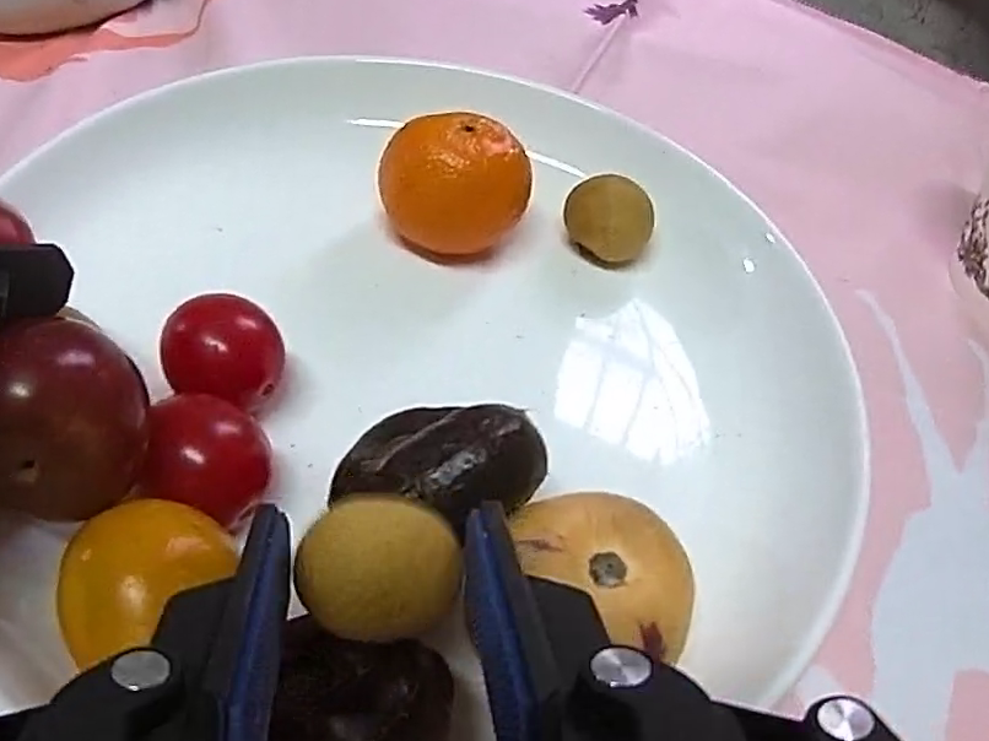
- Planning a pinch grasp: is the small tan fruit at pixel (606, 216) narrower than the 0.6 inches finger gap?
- no
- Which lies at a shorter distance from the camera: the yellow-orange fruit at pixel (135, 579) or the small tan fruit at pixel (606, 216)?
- the yellow-orange fruit
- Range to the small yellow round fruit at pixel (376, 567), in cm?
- ~11.7 centimetres
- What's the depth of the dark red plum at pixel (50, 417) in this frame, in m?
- ~0.124 metres
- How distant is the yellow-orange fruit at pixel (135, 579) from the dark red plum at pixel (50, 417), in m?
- ~0.032 metres
